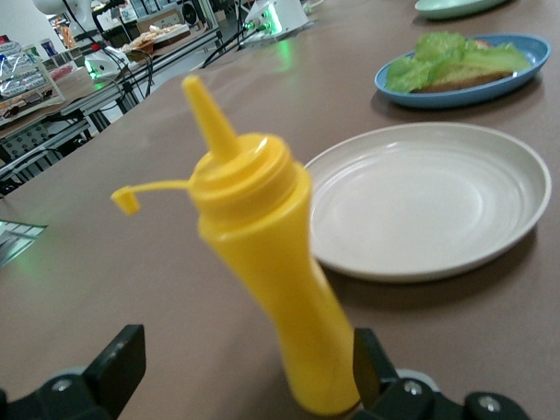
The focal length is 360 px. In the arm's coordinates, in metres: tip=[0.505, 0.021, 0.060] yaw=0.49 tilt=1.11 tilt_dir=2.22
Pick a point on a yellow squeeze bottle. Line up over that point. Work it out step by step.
Yellow squeeze bottle: pixel (248, 187)
Spot straight below the gripper: (293, 401)
Gap right in the image ~ 0.029 m (as if seen from straight overhead; perspective puts the point's pixel left of the landing spot)
Gap up in the image ~ -0.010 m (as if seen from straight overhead; perspective puts the point's pixel above the landing spot)
Image right, in the arm's axes = (cos(yaw), sin(yaw)) = (cos(0.49), sin(0.49)) = (0.882, 0.471)
Image up, in the arm's axes = (-sin(yaw), cos(yaw)) = (-0.471, 0.882)
Move = gap right * image right + gap up * image up = 0.029 * (0.882, 0.471) + (-0.010) * (-0.471, 0.882) = (0.030, 0.005) m
New position = tip + move = (0.505, 0.021) + (0.030, 0.005) = (0.535, 0.026) m
Distance to move = sqrt(0.030**2 + 0.005**2) = 0.030 m
Lined up to begin with (within 0.02 m)? 0.030 >= 0.02, so no
